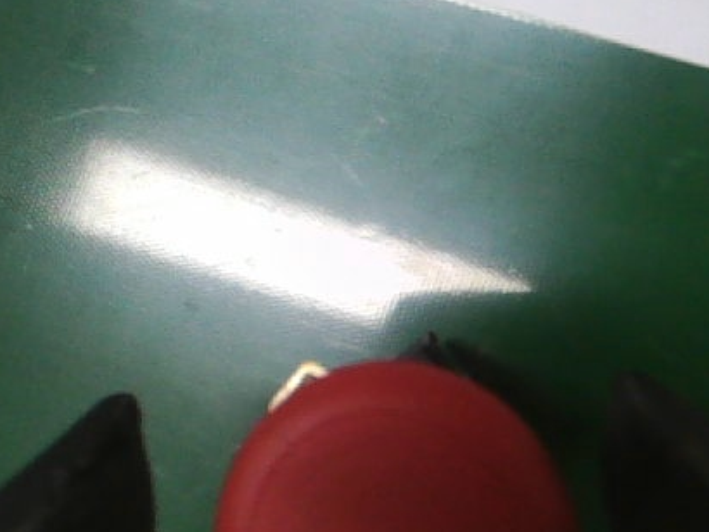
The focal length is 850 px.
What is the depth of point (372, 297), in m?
0.16
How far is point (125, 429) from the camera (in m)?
0.11
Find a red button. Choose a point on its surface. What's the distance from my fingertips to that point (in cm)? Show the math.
Where the fingertips would meet: pixel (388, 452), depth ≈ 11.7 cm
Red button: pixel (396, 506), depth ≈ 8.9 cm
Forward = object depth − fingertip depth = 8.9 − 11.7 = -2.8 cm
Right of the fingertips ≈ 0.0 cm
Down from the fingertips ≈ -0.2 cm
Straight-line distance = √(forward² + right² + down²) = √((-2.8)² + 0.0² + (-0.2)²) = 2.8 cm
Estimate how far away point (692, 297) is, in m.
0.16
